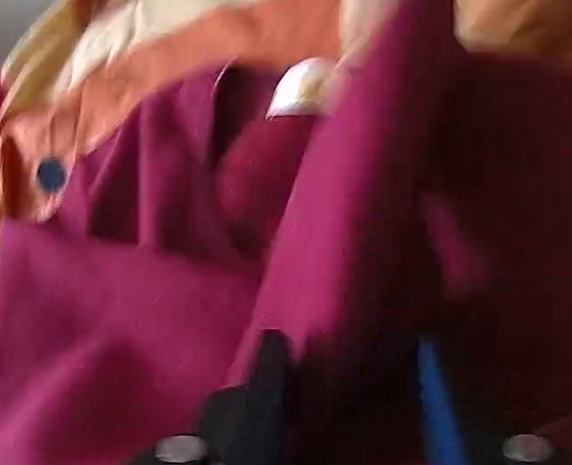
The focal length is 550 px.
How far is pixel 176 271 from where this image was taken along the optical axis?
0.736 ft

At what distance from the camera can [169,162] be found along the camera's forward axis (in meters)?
0.259

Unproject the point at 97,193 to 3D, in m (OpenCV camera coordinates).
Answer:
(-0.100, -0.020, 0.275)

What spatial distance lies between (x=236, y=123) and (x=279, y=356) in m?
0.153

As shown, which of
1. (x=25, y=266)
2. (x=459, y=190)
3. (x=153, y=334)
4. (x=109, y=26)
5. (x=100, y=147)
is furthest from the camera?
(x=109, y=26)

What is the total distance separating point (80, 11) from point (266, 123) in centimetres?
27.4

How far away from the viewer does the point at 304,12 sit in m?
0.262

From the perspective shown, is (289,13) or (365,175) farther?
(289,13)

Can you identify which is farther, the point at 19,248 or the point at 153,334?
the point at 19,248

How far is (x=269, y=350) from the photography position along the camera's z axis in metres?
0.115

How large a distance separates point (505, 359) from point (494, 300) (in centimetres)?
1.7

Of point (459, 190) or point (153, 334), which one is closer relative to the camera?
point (459, 190)

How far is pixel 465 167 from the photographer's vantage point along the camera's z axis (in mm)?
161

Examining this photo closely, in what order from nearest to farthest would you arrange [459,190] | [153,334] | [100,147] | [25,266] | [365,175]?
[365,175] < [459,190] < [153,334] < [25,266] < [100,147]

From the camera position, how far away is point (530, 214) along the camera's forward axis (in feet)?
0.493

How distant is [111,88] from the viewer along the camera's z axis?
332 millimetres

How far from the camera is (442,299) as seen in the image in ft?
0.486

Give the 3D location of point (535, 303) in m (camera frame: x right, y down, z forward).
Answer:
(0.069, 0.021, 0.142)

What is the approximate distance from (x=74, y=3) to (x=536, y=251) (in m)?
0.413

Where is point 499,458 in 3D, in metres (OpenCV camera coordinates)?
(0.033, 0.037, 0.077)

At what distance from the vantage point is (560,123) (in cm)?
15.9

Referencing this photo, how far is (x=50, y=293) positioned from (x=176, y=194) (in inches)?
3.15
